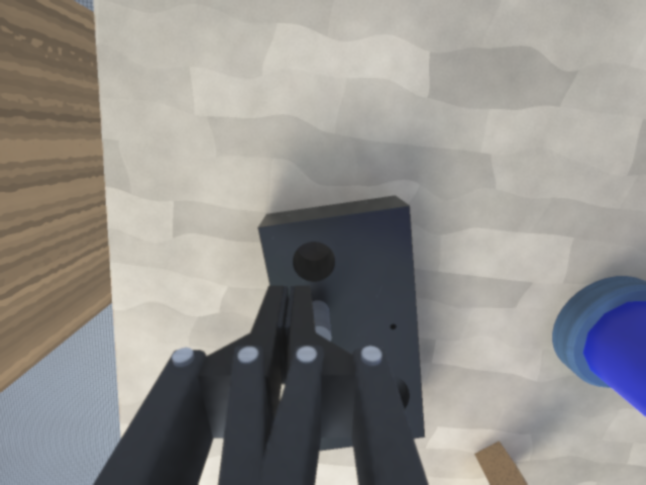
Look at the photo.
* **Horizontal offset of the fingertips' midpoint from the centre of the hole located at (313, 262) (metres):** 0.02
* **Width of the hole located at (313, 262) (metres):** 0.03
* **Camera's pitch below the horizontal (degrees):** 73
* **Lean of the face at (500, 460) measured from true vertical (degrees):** 0
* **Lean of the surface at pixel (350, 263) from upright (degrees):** 90
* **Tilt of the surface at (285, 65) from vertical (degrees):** 90
